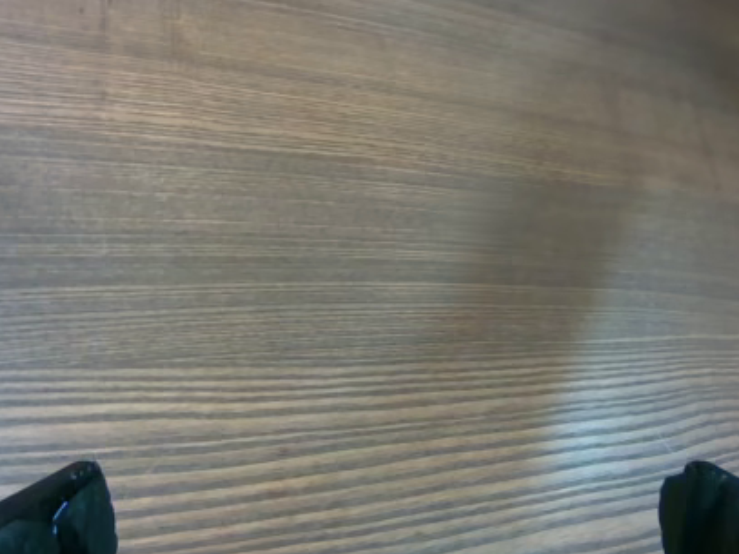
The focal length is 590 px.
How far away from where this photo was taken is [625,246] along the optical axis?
0.413 m

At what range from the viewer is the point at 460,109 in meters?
0.403

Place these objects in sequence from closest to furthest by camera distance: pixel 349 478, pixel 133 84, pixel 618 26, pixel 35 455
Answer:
pixel 35 455 < pixel 349 478 < pixel 133 84 < pixel 618 26

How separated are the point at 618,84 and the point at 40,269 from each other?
44.5 centimetres

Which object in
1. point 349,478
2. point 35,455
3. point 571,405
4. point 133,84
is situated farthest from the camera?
point 571,405

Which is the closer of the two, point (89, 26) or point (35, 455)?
point (35, 455)

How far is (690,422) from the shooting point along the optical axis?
373mm

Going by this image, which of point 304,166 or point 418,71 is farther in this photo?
point 418,71

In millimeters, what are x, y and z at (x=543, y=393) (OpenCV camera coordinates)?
(102, 68, 340)

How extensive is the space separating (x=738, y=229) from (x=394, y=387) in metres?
0.351

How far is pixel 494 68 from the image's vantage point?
1.418 feet

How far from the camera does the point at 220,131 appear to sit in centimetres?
32.7

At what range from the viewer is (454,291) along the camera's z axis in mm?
344

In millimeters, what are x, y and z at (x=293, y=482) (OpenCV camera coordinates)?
(-35, 94, 270)

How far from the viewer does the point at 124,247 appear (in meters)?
0.283

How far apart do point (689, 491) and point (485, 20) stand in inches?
16.86

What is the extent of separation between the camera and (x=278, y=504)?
26.5cm

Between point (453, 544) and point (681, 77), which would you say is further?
point (681, 77)

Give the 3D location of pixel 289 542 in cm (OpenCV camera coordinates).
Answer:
(-3.5, 11.7, 26.0)

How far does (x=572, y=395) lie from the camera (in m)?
0.347

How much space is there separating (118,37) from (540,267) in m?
0.279

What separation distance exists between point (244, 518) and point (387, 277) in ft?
0.471

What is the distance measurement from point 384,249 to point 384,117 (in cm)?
9.3
